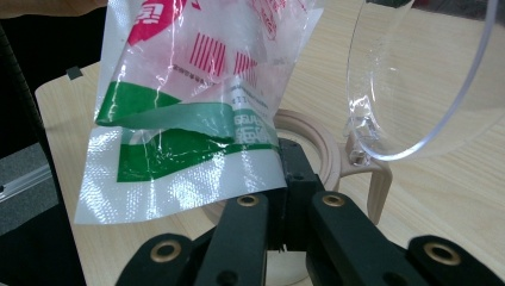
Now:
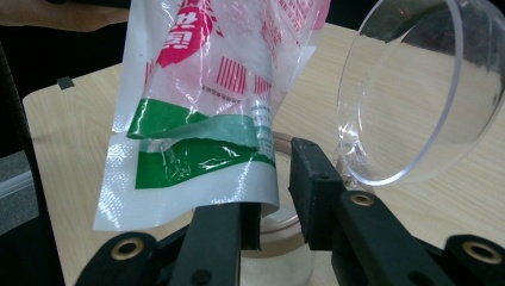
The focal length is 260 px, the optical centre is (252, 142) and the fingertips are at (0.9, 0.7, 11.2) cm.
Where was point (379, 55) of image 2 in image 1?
[390, 24]
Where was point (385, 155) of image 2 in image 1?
[400, 129]
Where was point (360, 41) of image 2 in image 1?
[367, 9]
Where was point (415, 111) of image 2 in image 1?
[433, 81]
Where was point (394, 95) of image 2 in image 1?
[410, 65]
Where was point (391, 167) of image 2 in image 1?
[406, 140]
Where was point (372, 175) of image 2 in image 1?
[386, 150]
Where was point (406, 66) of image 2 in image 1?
[422, 34]
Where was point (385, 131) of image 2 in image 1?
[400, 105]
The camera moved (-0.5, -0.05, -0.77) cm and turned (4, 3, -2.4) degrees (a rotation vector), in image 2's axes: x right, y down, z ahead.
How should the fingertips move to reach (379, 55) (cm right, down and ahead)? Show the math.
Match in image 1: (390, 24)
Lens distortion: small
Without the rotation = (390, 24) rotated by (-4, -3, 2.4) degrees = (374, 53)
Parallax in x = 374 - 379 = -5 px, too small to triangulate
Depth ≈ 13.3 cm
Right of the camera = (x - centre x) * depth / focal length = (379 - 252) * 13.3 / 260 = 6.5 cm
Down from the camera = (y - centre y) * depth / focal length = (55 - 142) * 13.3 / 260 = -4.5 cm
From the fingertips = (right, down, depth) - fingertips = (6.5, -4.5, 13.3) - (0.9, 0.7, 11.2) = (5.6, -5.2, 2.1) cm
Between the fingers? no
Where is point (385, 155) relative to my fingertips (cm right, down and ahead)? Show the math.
Match in image 1: (400, 129)
Lens distortion: small
Without the rotation = (400, 129) rotated by (-4, -3, 2.4) degrees = (382, 153)
Parallax in x = 382 - 385 = -3 px, too small to triangulate
Depth ≈ 12.8 cm
Right of the camera = (x - centre x) * depth / focal length = (385 - 252) * 12.8 / 260 = 6.5 cm
Down from the camera = (y - centre y) * depth / focal length = (155 - 142) * 12.8 / 260 = 0.6 cm
From the fingertips = (right, down, depth) - fingertips = (6.5, 0.6, 12.8) - (0.9, 0.7, 11.2) = (5.6, -0.1, 1.6) cm
Between the fingers? no
